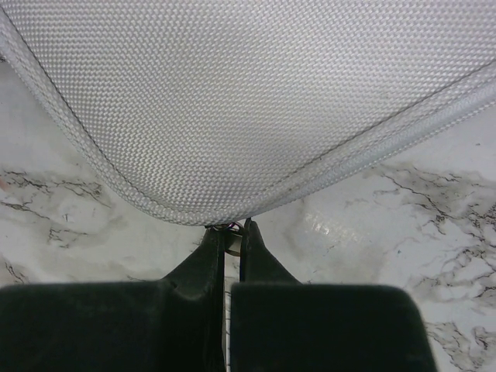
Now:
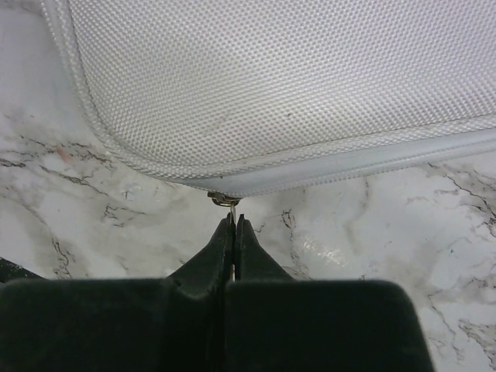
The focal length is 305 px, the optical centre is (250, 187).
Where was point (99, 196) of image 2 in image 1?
[41, 220]
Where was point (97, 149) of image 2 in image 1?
[32, 175]
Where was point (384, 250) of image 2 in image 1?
[328, 255]
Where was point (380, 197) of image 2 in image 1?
[317, 202]
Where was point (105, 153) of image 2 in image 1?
[40, 178]
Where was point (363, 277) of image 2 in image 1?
[310, 282]
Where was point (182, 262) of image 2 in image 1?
[129, 277]
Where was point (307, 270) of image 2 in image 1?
hidden
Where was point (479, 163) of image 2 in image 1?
[418, 160]
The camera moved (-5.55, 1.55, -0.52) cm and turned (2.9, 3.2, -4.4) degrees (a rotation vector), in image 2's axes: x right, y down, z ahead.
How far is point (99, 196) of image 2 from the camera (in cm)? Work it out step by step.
Match in image 1: (41, 220)
Lens distortion: small
With the camera's turn undone = (41, 220) rotated by (-2.9, -3.2, 4.4) degrees = (11, 220)
Parallax in x = 11 − 99 = -88 px
Pixels from centre = 11 − 250 = -239 px
Depth = (focal length × move right − pixels from centre × move ahead) ÷ parallax = (305 × (-5.55) − (-239) × (-0.52)) ÷ (-88) = (-1692.75 − 124.28) ÷ (-88) = -1817.03 ÷ (-88) = 20.6 cm
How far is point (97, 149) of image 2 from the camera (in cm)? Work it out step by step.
Match in image 1: (32, 175)
Lens distortion: small
With the camera's turn undone = (32, 175) rotated by (-2.9, -3.2, 4.4) degrees = (7, 172)
Parallax in x = 7 − 97 = -90 px
Pixels from centre = 7 − 250 = -243 px
Depth = (focal length × move right − pixels from centre × move ahead) ÷ parallax = (305 × (-5.55) − (-243) × (-0.52)) ÷ (-90) = (-1692.75 − 126.36) ÷ (-90) = -1819.11 ÷ (-90) = 20.2 cm
